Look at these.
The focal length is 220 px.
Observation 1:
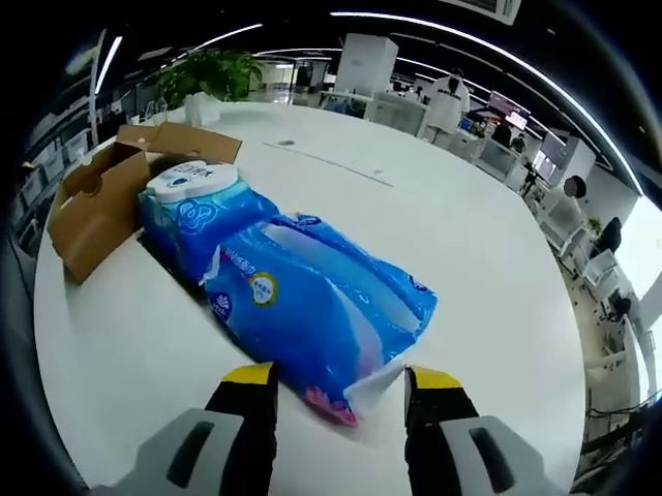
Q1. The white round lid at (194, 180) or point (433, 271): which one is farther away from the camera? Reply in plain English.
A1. Probably point (433, 271).

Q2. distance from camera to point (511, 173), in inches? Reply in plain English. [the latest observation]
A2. Close to 68.3 in.

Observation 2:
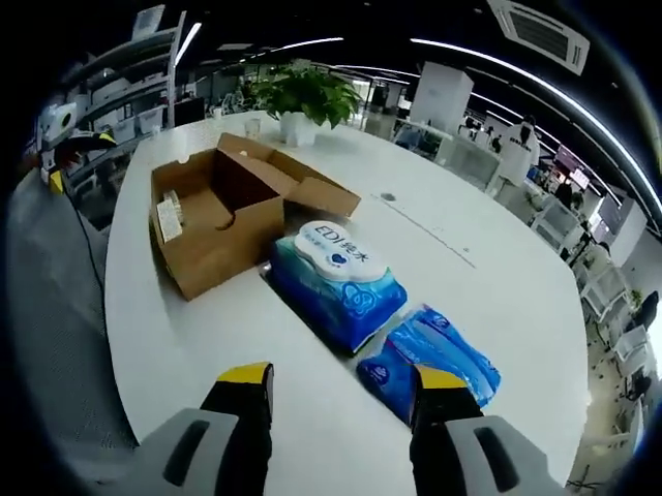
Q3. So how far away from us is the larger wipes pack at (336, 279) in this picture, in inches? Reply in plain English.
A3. I'd say 8.0 in.

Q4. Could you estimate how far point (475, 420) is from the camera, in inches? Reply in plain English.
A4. The depth is 2.0 in.

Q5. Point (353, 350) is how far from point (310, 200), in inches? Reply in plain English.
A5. It's about 7.5 in.

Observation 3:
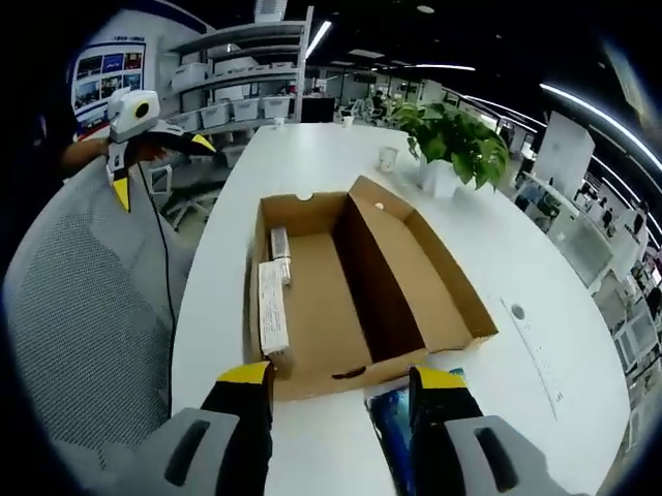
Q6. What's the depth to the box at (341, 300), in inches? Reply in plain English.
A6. Roughly 12.4 in.

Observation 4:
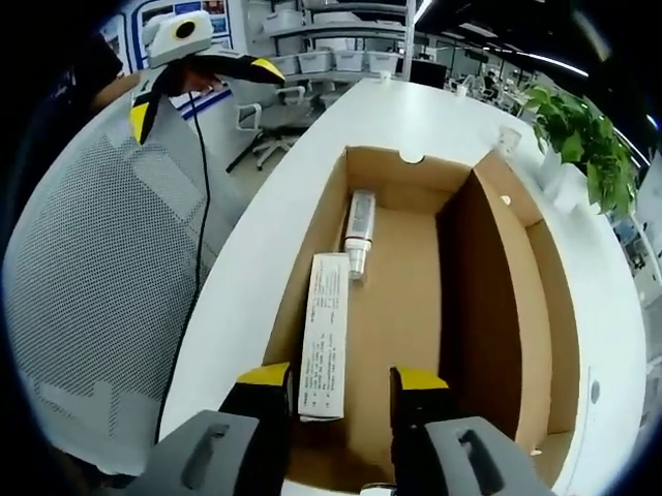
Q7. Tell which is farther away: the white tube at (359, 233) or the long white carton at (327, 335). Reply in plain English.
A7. The white tube, I'd say.

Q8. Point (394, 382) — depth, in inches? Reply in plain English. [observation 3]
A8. 9.2 in or so.

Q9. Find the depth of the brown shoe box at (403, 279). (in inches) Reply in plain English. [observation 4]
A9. 8.9 in, roughly.

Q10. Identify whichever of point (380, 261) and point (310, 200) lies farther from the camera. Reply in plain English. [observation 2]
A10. Point (310, 200) is more distant.

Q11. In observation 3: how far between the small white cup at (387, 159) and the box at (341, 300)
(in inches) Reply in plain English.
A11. About 23.0 in.

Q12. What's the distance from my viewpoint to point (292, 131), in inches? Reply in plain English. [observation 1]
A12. That's 19.2 in.

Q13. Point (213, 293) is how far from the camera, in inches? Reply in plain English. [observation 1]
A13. Around 4.9 in.

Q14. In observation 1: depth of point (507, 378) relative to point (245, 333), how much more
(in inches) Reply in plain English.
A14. 0.9 in, approximately.

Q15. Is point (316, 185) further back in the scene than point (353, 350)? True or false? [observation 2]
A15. True

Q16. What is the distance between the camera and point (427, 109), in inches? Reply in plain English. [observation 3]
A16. It's roughly 16.5 in from the lens.

